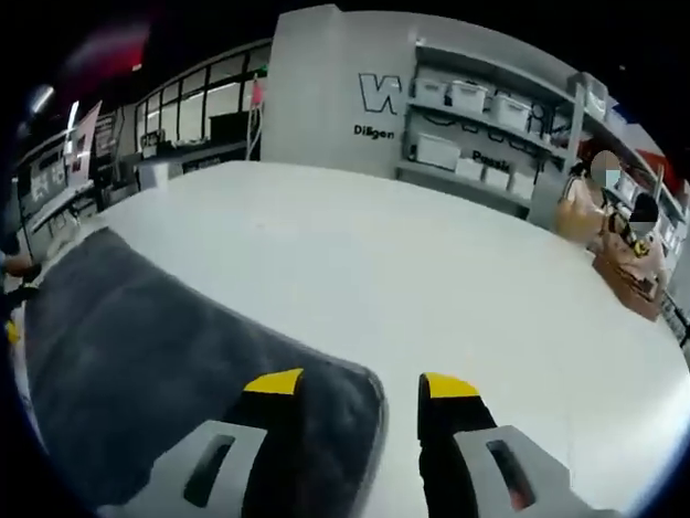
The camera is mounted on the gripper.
**Question:** Depth of the point at x=319, y=185 from the viewer? No need to be exact. Don't use digits.
**Answer:** Six hundred eighty millimetres.

**Question:** Find out if the point at x=538, y=318 is farther than 600 millimetres from the camera
**Answer:** No.

**Question:** Camera distance of the point at x=235, y=106? No need to be exact. Don't use digits.
**Answer:** Three thousand twenty millimetres.

**Question:** Quick one: the point at x=307, y=125 nearer the lens than the point at x=447, y=239?
**Answer:** No.

**Question:** What's the straight distance from the point at x=538, y=318 over to the point at x=235, y=106? No need to be exact. Don't use digits.
**Answer:** Four thousand four hundred nine millimetres.

**Question:** quick q: the point at x=541, y=360 under 100 millimetres from the cam?
**Answer:** No.

**Question:** quick q: the point at x=421, y=219 under 800 millimetres from the cam?
**Answer:** Yes.

